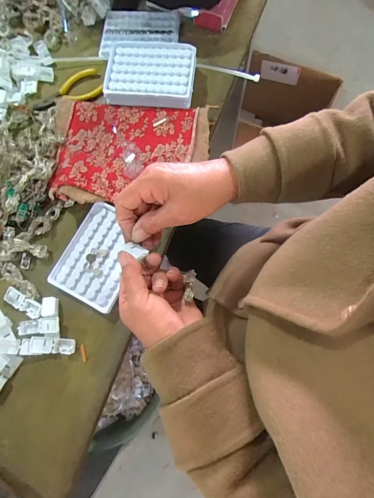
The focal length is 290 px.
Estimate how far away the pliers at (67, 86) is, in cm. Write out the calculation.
Edge pixels: (31, 106), (102, 92)
Real size parallel to the image plane ≈ 11.5 cm
Size in the image = √((102 - 31)² + (106 - 92)²) = 72 px
Depth = focal length × real size / size in the image = 290 × 11.5 / 72 = 46.3 cm
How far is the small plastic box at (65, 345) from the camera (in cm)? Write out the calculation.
Edge pixels: (52, 347), (76, 347)
Real size parallel to the image plane ≈ 3.0 cm
Size in the image = 76 - 52 = 24 px
Depth = focal length × real size / size in the image = 290 × 3.0 / 24 = 36.2 cm
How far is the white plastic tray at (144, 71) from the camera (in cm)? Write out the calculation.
Edge pixels: (104, 75), (194, 75)
Real size parallel to the image plane ≈ 13.7 cm
Size in the image = 194 - 104 = 90 px
Depth = focal length × real size / size in the image = 290 × 13.7 / 90 = 44.1 cm
